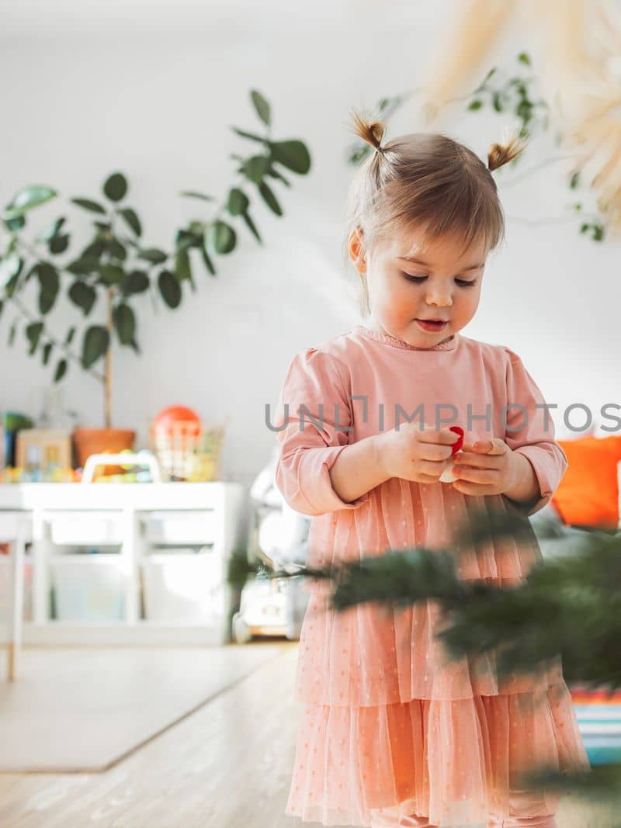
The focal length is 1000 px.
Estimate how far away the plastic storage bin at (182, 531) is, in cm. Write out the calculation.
Edges: (142, 530), (215, 528)
True size ≈ 27.7 cm
Size in the image = √((215 − 142)² + (530 − 528)²) = 73 px
Depth = focal length × true size ÷ size in the image = 1000 × 27.7 ÷ 73 = 379.5 cm
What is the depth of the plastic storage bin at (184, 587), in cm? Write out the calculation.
Edges: (142, 593), (227, 593)
True size ≈ 31.9 cm
Size in the image = 227 − 142 = 85 px
Depth = focal length × true size ÷ size in the image = 1000 × 31.9 ÷ 85 = 375.3 cm
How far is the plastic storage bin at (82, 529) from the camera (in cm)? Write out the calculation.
Edges: (49, 532), (124, 531)
True size ≈ 28.0 cm
Size in the image = √((124 − 49)² + (532 − 531)²) = 75 px
Depth = focal length × true size ÷ size in the image = 1000 × 28.0 ÷ 75 = 373.3 cm
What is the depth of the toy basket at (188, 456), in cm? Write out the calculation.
Edges: (153, 450), (221, 450)
True size ≈ 26.2 cm
Size in the image = 221 − 153 = 68 px
Depth = focal length × true size ÷ size in the image = 1000 × 26.2 ÷ 68 = 385.3 cm
